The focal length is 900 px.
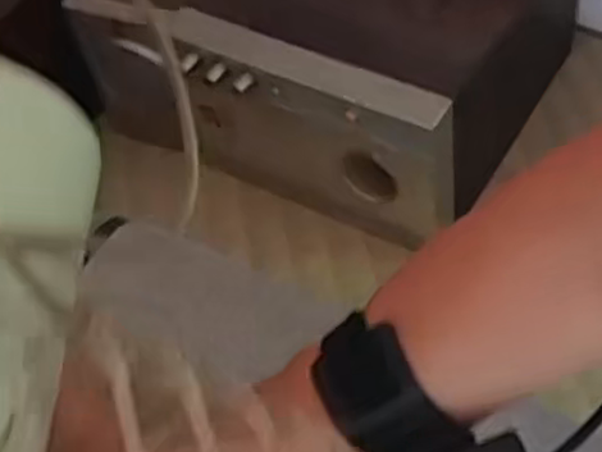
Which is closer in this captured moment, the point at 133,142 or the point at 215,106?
the point at 215,106

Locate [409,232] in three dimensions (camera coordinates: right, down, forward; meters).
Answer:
(0.082, 0.005, 0.674)

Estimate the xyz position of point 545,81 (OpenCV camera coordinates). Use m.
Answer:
(0.215, -0.128, 0.776)

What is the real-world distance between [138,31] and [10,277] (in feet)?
1.629

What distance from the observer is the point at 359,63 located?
0.637 metres

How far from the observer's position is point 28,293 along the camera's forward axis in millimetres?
232

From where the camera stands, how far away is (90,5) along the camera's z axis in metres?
0.707

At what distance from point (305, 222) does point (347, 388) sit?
43.0 centimetres

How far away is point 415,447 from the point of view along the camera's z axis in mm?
332

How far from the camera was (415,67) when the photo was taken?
63.4cm

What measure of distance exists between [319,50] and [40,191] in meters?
0.413

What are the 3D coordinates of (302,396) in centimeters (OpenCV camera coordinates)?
(0.1, 6.6, 34.8)

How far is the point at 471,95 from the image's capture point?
0.631m

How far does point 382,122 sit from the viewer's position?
0.603m

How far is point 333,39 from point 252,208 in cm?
18.2

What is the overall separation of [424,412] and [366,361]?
0.096ft

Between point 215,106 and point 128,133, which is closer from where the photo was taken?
point 215,106

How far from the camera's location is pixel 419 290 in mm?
340

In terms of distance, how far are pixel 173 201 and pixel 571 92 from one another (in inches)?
14.42

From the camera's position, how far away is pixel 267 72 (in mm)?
635
